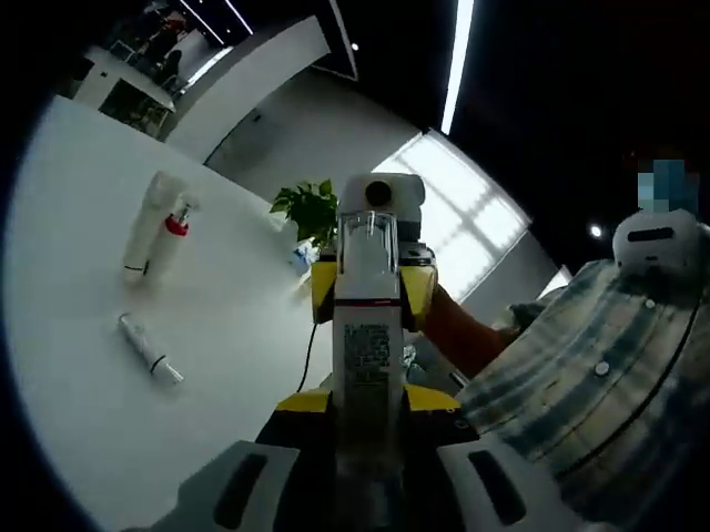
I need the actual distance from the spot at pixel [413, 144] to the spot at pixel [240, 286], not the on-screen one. roughly 8.9 feet
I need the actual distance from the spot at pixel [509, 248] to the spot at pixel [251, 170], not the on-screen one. roughly 11.3 feet
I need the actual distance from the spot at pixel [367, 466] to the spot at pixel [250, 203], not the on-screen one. roughly 4.4 feet
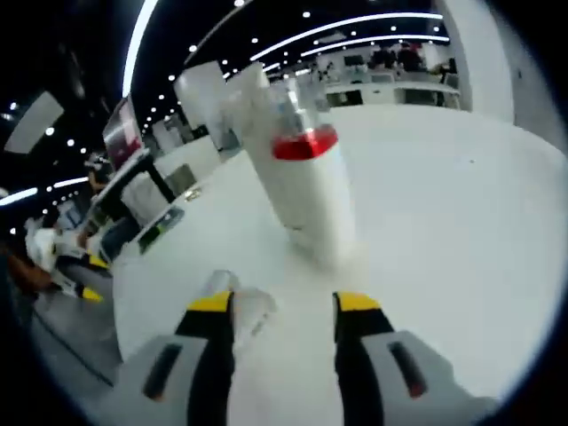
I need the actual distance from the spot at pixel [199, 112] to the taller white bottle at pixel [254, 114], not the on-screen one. roughly 15.4 feet
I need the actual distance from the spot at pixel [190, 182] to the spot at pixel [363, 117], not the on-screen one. roughly 6.0 feet
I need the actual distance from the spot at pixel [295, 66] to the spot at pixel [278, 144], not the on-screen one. roughly 21.5 feet
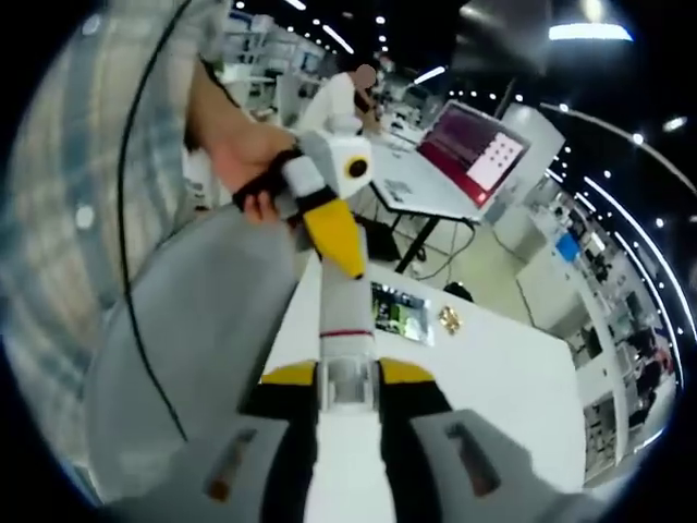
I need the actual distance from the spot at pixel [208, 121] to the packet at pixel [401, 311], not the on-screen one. roughly 1.5 feet
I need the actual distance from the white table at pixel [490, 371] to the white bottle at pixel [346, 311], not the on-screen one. roughly 1.6 feet
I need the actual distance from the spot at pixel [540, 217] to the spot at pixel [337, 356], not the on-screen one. roughly 11.6 feet
